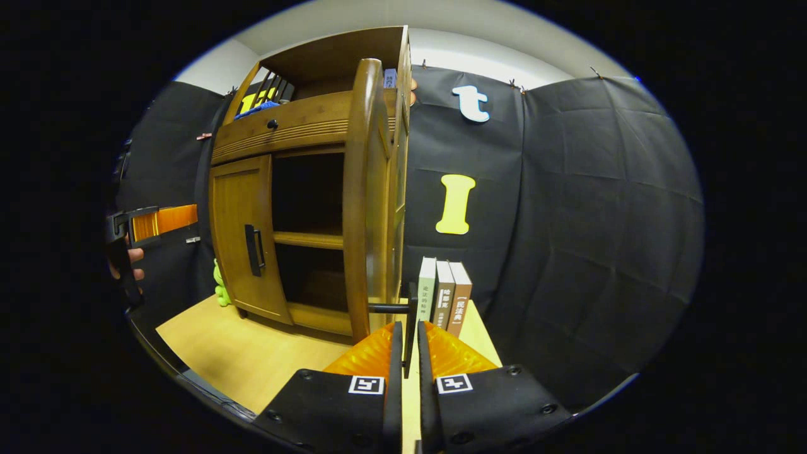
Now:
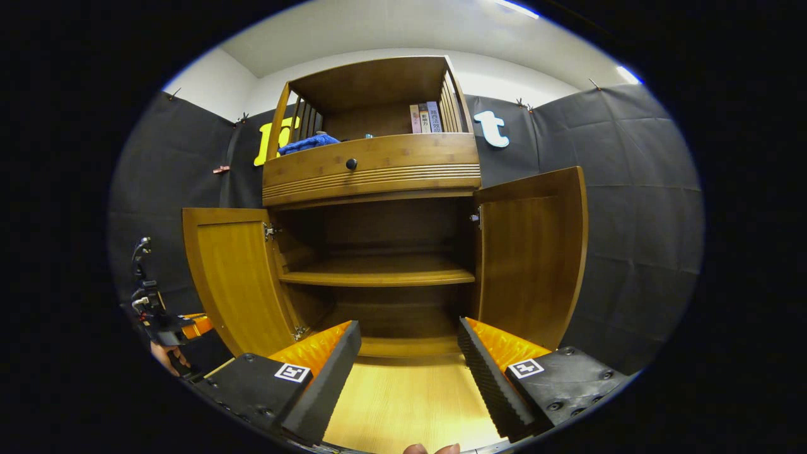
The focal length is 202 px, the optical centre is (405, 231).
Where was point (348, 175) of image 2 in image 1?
[270, 134]
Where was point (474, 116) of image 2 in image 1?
[452, 88]
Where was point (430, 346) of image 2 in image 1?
[346, 320]
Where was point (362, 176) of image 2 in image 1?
[280, 134]
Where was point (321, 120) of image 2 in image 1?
[293, 90]
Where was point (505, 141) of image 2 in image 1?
[485, 116]
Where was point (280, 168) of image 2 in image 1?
[227, 132]
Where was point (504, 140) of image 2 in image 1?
[483, 116]
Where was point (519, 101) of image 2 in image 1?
[512, 82]
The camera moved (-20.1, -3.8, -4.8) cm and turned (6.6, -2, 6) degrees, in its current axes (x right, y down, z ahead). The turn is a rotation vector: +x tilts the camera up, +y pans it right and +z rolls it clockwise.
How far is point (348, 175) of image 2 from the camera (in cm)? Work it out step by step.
Same point in image 1: (270, 134)
Lens distortion: too large to triangulate
Depth ~ 43.5 cm
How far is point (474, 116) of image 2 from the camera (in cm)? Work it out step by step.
Same point in image 1: (452, 88)
Lens distortion: too large to triangulate
Depth ~ 100.2 cm
